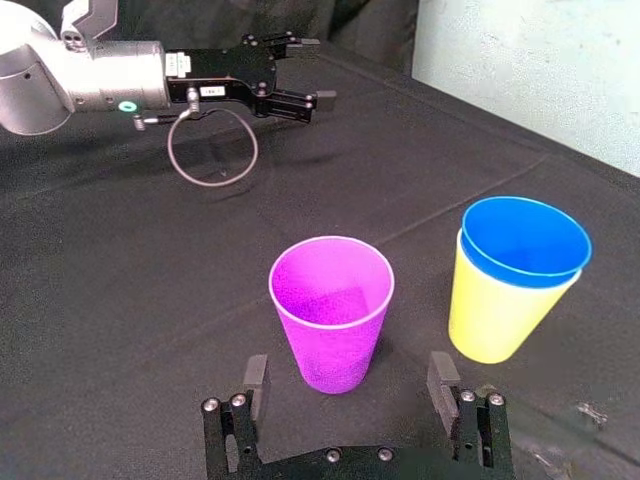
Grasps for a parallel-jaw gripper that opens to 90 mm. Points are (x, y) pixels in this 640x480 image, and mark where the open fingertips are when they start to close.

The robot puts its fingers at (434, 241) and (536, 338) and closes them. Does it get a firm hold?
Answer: Yes

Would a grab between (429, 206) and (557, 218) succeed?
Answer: No

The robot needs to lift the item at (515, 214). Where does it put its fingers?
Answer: [[437, 244], [589, 301]]

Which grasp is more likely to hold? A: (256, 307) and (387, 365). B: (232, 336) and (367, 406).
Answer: A

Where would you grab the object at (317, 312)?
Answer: [[254, 313], [407, 311]]

